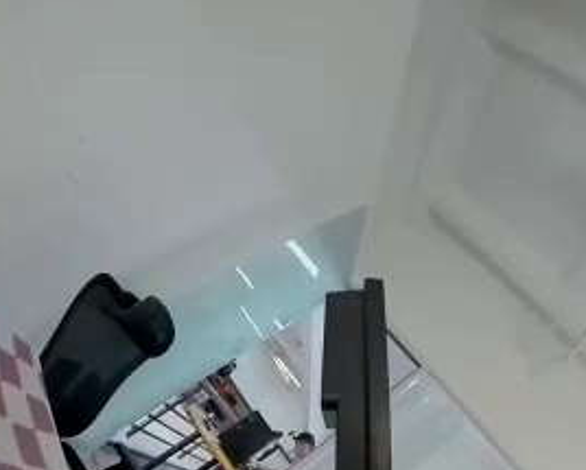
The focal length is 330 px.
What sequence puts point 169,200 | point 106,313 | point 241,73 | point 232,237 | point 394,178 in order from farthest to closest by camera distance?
point 394,178
point 232,237
point 169,200
point 241,73
point 106,313

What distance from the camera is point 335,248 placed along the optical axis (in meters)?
2.22

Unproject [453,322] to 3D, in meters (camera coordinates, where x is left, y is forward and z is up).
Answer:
(-1.264, 2.346, -0.643)

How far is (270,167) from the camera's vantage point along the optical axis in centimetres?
156.4

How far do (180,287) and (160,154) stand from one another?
0.69m

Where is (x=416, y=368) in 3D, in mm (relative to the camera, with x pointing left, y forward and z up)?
(-892, 2145, -944)

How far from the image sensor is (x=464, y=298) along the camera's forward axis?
2.47 m

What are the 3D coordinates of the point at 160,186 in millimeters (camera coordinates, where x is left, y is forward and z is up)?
(503, 1317, 197)

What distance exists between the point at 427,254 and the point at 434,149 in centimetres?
89.4

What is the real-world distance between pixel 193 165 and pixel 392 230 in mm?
2079

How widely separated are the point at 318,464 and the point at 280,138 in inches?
71.94

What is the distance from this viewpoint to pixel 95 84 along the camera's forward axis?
98.3 centimetres

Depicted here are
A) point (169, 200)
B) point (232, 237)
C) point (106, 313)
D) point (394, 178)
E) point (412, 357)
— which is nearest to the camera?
point (106, 313)

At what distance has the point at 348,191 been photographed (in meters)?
1.96

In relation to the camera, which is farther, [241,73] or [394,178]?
[394,178]

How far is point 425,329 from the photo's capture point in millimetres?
2343

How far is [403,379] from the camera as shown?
211.8 centimetres

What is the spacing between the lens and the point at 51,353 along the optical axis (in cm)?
90.4

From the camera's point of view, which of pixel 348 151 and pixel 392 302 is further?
pixel 392 302

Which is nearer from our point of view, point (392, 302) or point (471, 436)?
point (471, 436)

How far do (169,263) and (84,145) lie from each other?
2.132 feet

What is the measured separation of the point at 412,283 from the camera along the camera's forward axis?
8.561ft

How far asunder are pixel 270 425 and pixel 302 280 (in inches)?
67.68
